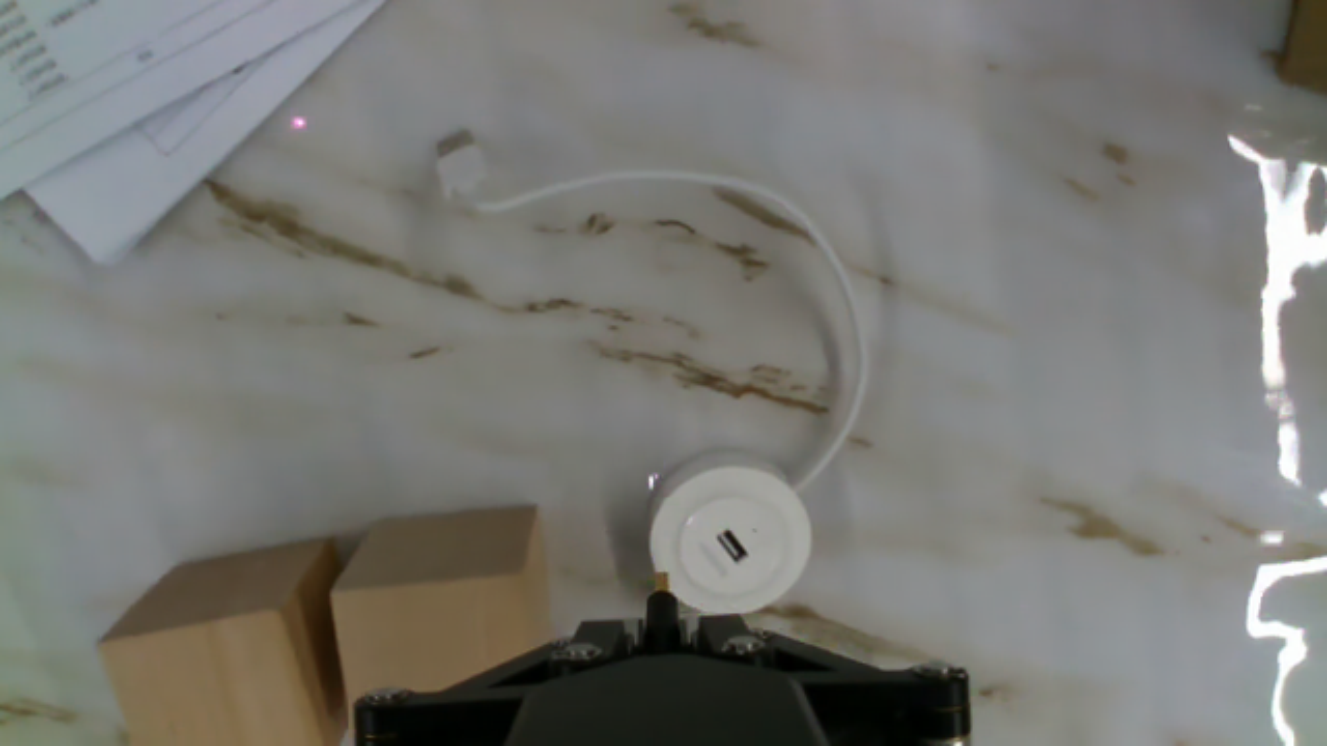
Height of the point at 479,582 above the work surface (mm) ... 57
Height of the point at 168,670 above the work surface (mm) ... 59
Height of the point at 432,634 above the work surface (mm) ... 57
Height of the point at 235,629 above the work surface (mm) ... 58
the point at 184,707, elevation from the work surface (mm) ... 59
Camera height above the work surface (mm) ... 333
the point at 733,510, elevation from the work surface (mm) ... 20
